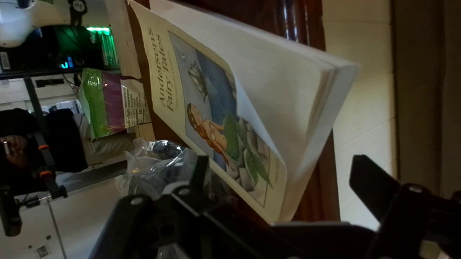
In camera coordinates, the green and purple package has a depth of 18.3 inches.
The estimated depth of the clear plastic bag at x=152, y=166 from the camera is 10.3 inches.
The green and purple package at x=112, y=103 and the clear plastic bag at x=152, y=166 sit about 10.0 inches from each other.
